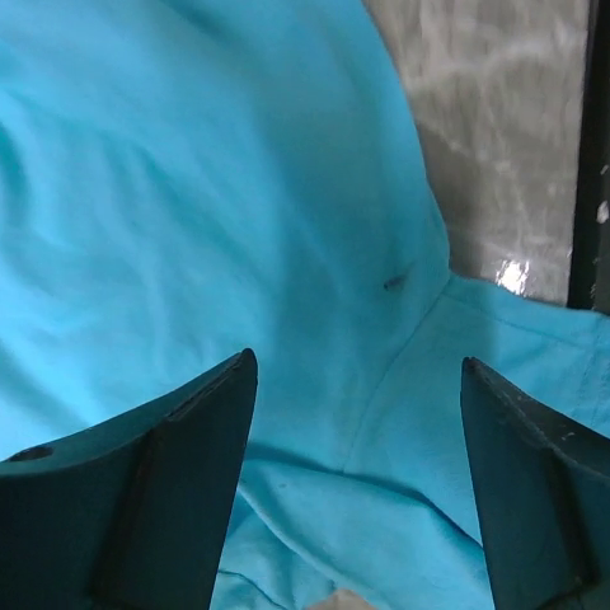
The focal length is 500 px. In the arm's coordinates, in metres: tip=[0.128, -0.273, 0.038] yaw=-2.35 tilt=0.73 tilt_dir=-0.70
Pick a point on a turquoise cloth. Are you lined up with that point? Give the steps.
Turquoise cloth: pixel (198, 181)
Spot straight below the gripper: (366, 347)
Gap right in the image ≈ -0.058 m
Gap up in the image ≈ 0.057 m
Image right, in the arm's axes = (cos(yaw), sin(yaw)) = (cos(-2.35), sin(-2.35)) = (-0.703, -0.711)
Image up, in the arm's axes = (-sin(yaw), cos(yaw)) = (0.711, -0.703)
Move = gap right × image right + gap up × image up = -0.058 × (-0.703, -0.711) + 0.057 × (0.711, -0.703) = (0.081, 0.001) m
Goal = tip + move = (0.128, -0.273) + (0.081, 0.001) = (0.209, -0.272) m
Length of the move = √(0.081² + 0.001²) = 0.081 m
Lined up (within 0.02 m)? 0.081 ≥ 0.02, so no
